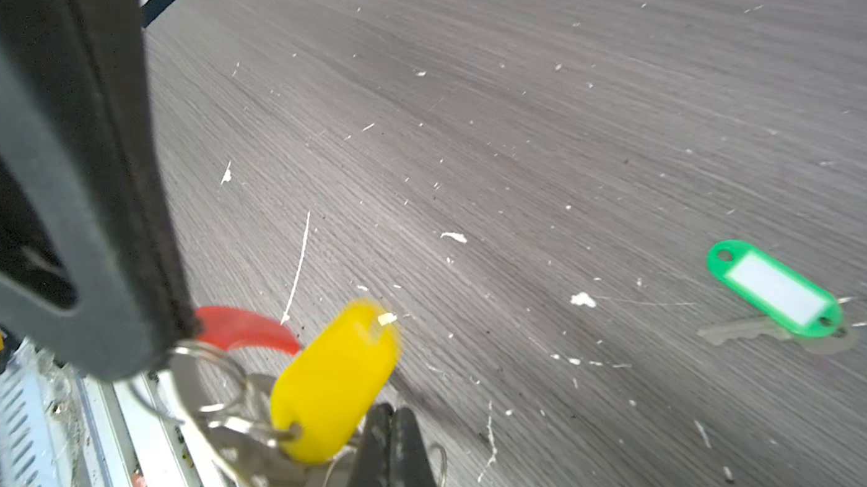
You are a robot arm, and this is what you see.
1. What distance is the yellow tag seen at (x=324, y=392) from the camera at in inches?
4.2
2. To grasp the green tag seen at (x=807, y=312), what opening width is needed in inches?
0.9
3. What's the as-the-crow-flies distance from the yellow tag seen at (x=324, y=392) to the green tag seen at (x=807, y=312) in inches?
7.9
